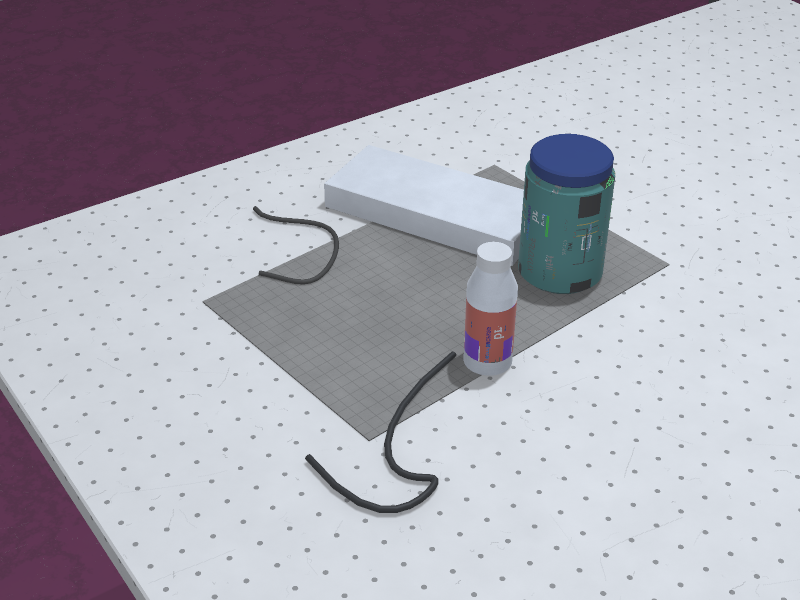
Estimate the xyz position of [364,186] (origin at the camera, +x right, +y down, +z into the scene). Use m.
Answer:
(-0.038, -0.122, 1.321)

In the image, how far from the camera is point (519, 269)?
1.240 metres

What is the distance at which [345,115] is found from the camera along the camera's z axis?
335.6 centimetres

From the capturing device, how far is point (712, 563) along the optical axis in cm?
95.2

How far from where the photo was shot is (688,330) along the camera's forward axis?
1180mm

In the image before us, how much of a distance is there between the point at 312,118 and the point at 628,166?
6.613 ft

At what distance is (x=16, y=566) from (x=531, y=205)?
1326 millimetres

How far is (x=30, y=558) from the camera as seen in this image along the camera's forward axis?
211.6 centimetres

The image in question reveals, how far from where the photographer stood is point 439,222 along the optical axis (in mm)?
1275

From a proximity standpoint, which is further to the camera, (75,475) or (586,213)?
(586,213)

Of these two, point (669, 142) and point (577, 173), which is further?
point (669, 142)

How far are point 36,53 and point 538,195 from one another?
2.832 metres

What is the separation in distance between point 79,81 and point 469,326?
8.767ft

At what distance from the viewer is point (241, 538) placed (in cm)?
97.0

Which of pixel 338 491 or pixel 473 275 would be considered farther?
pixel 473 275

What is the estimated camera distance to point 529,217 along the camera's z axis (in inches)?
46.73

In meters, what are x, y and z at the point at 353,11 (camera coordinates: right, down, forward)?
(-0.147, -0.909, 3.889)

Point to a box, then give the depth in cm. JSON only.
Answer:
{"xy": [427, 200], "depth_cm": 130.0}
